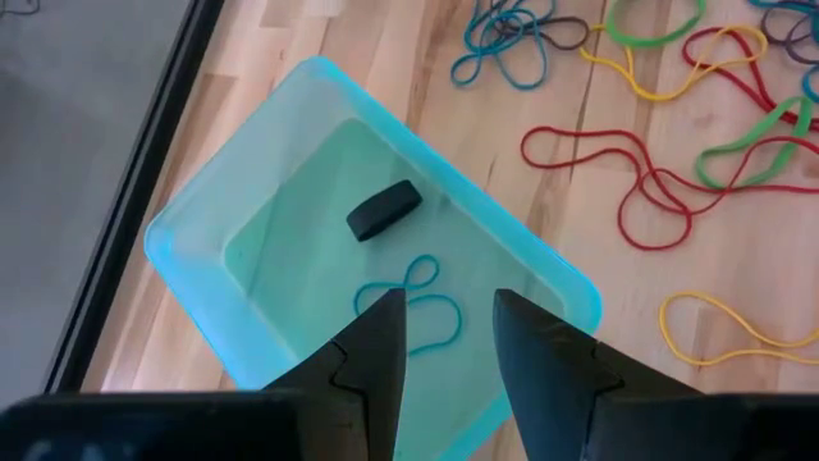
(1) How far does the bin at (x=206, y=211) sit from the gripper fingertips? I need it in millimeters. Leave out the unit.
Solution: 271
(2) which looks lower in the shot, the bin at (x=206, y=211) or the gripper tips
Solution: the gripper tips
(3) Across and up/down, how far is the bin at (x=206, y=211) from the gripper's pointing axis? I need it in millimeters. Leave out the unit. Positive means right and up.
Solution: -170, -37
